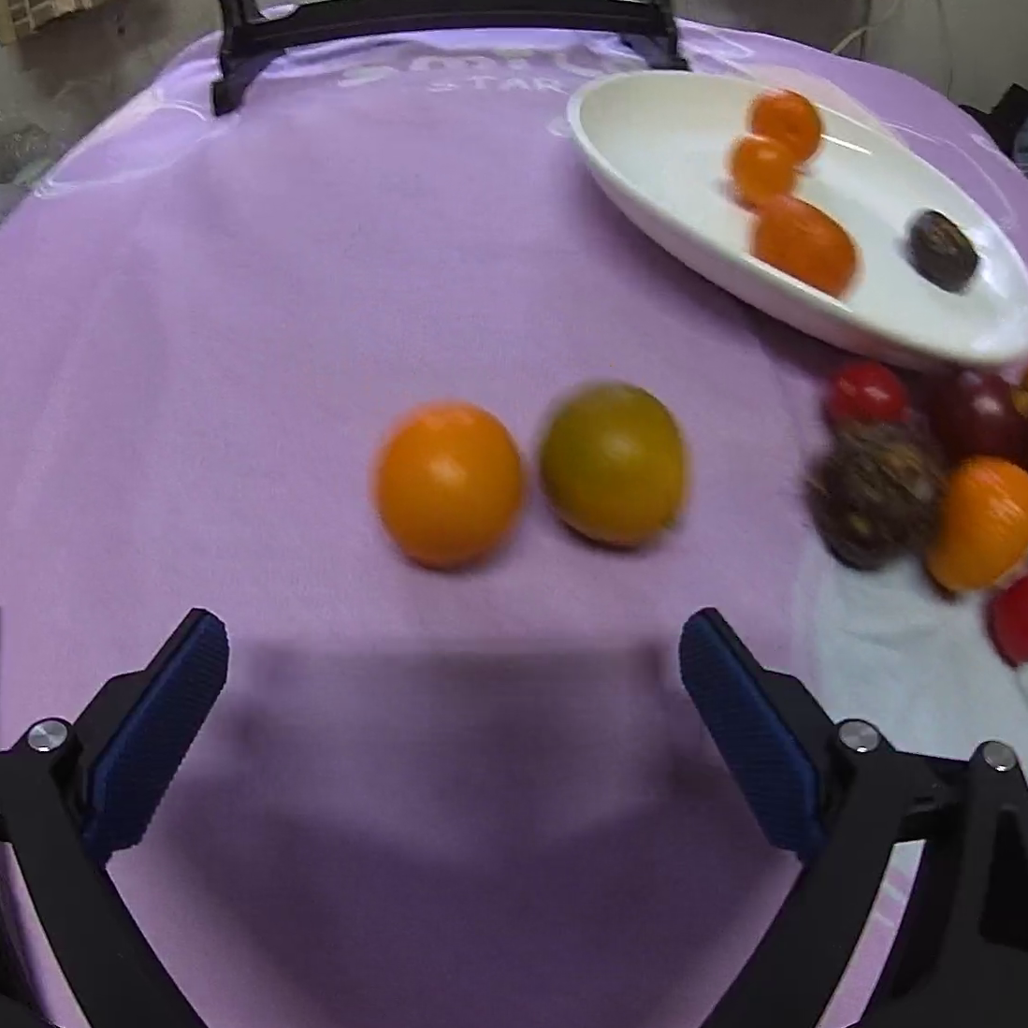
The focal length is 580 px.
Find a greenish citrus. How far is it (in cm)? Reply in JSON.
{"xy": [613, 463], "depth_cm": 12.7}
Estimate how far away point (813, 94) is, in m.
0.326
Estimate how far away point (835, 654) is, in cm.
12.3
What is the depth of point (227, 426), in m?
0.174
